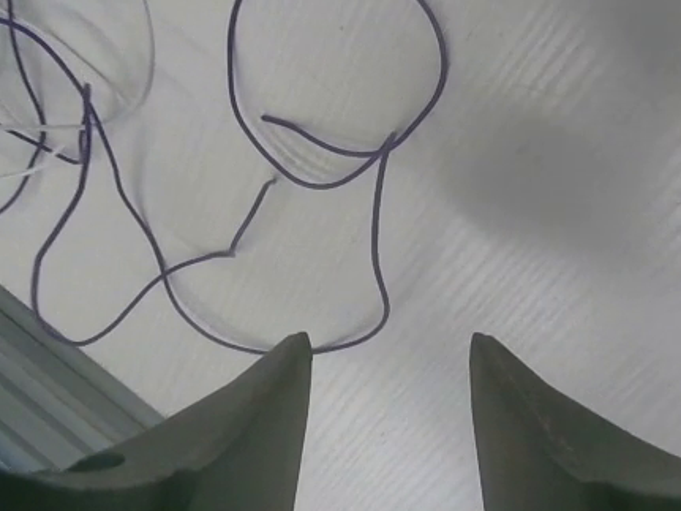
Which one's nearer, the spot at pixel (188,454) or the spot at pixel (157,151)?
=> the spot at pixel (188,454)
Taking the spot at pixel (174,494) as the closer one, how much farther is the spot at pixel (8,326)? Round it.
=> 25 centimetres
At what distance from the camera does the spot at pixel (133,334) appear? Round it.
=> 28 centimetres
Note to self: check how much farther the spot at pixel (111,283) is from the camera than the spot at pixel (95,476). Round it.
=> 21 centimetres
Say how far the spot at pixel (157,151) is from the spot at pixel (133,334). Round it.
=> 9 centimetres
